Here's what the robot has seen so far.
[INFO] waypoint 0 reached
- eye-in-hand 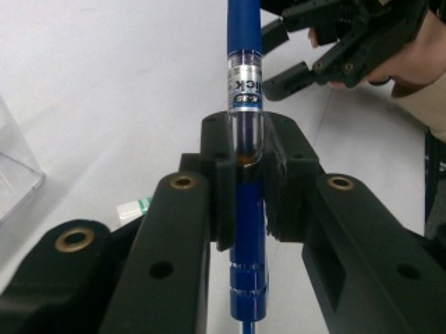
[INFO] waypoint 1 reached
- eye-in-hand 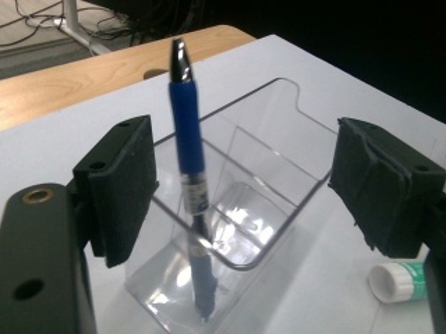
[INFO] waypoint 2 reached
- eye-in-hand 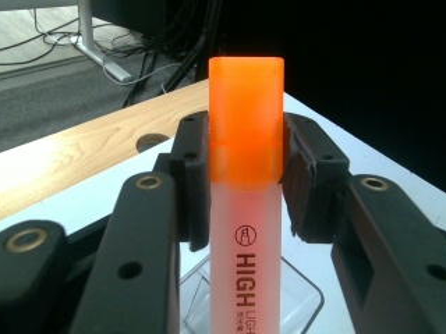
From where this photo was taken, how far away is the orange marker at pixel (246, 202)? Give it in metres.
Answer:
The orange marker at pixel (246, 202) sits about 0.102 m away.
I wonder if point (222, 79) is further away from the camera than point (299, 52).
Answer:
no
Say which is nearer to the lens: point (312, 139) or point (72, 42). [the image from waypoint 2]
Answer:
Point (312, 139) is nearer.
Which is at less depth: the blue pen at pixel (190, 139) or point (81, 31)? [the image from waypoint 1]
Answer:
the blue pen at pixel (190, 139)
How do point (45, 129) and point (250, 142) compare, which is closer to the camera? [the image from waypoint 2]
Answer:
Point (250, 142) is nearer.
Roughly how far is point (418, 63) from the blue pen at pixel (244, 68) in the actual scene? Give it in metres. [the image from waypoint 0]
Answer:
They're about 0.228 m apart.
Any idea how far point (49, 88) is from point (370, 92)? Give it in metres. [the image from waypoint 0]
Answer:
Somewhere around 0.325 m.
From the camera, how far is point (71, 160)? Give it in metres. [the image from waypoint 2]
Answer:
0.335 m from the camera.
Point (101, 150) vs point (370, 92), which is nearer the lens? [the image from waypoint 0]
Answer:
Point (101, 150), it seems.
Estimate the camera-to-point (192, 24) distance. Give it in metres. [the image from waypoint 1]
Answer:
The camera is 1.407 m from point (192, 24).
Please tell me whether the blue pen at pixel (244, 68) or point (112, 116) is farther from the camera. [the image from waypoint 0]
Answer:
Point (112, 116) is further away.
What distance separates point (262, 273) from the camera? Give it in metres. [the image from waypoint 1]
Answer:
The camera is 0.204 m from point (262, 273).
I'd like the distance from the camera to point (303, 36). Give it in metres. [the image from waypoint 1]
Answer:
The camera is 1.092 m from point (303, 36).
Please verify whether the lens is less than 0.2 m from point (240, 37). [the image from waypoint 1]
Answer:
no
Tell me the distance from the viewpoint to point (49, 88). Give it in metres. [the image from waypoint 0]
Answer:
Maybe 0.261 m.
